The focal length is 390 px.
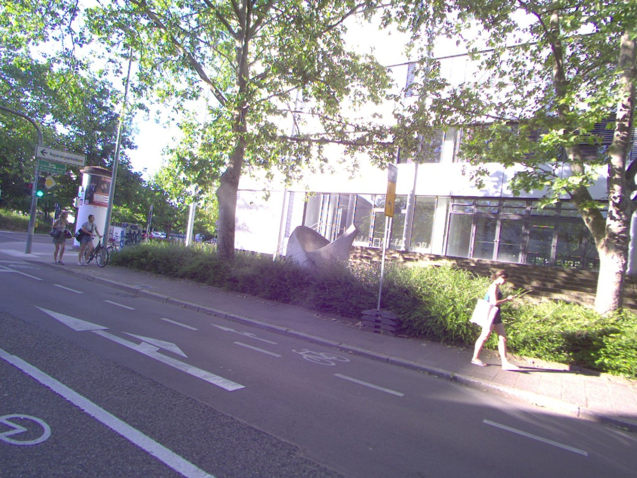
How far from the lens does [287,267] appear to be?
1045 cm

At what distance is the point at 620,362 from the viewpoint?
6528 mm

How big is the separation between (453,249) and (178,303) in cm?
1629

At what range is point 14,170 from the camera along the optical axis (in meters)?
38.7

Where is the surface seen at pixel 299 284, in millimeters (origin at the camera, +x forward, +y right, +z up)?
(10262, -496, -1153)

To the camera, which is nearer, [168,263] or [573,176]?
[573,176]

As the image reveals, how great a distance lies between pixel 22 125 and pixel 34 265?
81.4 ft

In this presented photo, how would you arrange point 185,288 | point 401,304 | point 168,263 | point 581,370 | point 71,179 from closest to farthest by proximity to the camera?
1. point 581,370
2. point 401,304
3. point 185,288
4. point 168,263
5. point 71,179

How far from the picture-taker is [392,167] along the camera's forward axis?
846 cm

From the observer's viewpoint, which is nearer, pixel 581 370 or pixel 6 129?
pixel 581 370

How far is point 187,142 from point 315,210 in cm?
1198

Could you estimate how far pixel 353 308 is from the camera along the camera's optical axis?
9249 mm

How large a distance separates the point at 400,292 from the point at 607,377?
391cm

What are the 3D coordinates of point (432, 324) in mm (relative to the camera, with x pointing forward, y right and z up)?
(7973, 2324, -1669)

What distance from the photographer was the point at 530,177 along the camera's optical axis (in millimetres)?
8603

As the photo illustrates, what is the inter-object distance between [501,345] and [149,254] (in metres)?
11.5

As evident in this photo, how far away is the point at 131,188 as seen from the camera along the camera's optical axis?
40.3m

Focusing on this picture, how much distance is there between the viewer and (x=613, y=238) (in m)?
7.11

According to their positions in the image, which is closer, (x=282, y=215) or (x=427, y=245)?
(x=282, y=215)

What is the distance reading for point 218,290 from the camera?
11.6 meters

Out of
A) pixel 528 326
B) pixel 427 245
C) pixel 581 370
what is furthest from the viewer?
pixel 427 245

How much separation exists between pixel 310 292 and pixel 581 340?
5.81m

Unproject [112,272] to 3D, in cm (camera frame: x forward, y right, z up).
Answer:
(1314, -691, -109)
